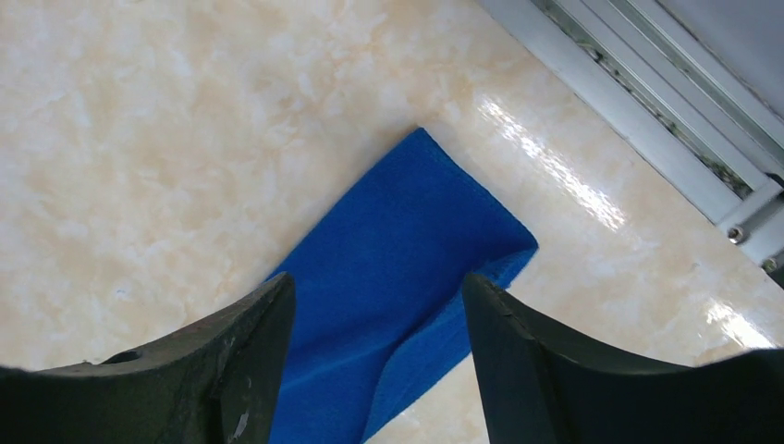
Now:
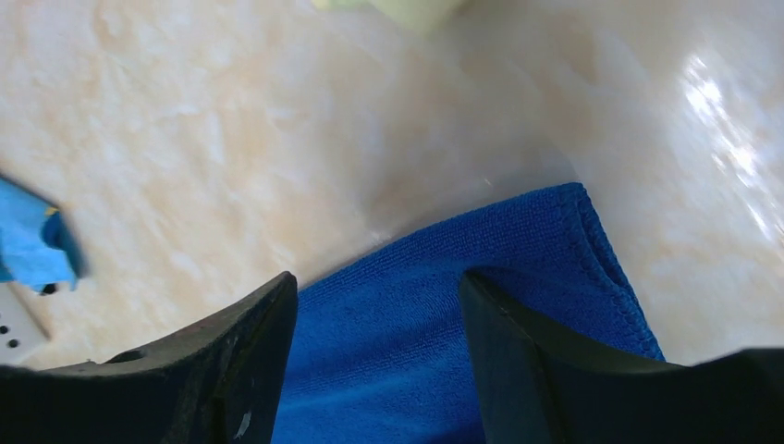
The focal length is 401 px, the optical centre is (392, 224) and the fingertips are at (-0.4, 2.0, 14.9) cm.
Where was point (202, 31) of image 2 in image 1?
[59, 39]
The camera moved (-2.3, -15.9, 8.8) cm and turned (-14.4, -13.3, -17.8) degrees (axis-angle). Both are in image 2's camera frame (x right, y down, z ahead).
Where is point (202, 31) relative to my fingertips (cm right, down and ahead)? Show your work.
Match in image 1: (59, 39)
Lens distortion: small
With the camera's turn undone = (59, 39) rotated by (14.4, 13.3, 17.8) degrees = (234, -151)
Disparity in y = -151 − 31 = -182 px
Pixels from centre = -151 − 224 = -375 px
Depth = (focal length × move down − pixels from centre × move ahead) / disparity = (401 × (-15.9) − (-375) × 8.8) / (-182) = (-6375.9 − (-3300)) / (-182) = -3075.9 / (-182) = 16.9 cm
Right of the camera = (x − centre x) × depth / focal length = (202 − 392) × 16.9 / 401 = -8.0 cm
Down from the camera = (y − centre y) × depth / focal length = (31 − 224) × 16.9 / 401 = -8.1 cm
From the fingertips = (right, down, depth) − fingertips = (-8.0, -8.1, 16.9) − (-0.4, 2.0, 14.9) = (-7.6, -10.1, 2.0) cm
Is that point where the fingertips would close? no
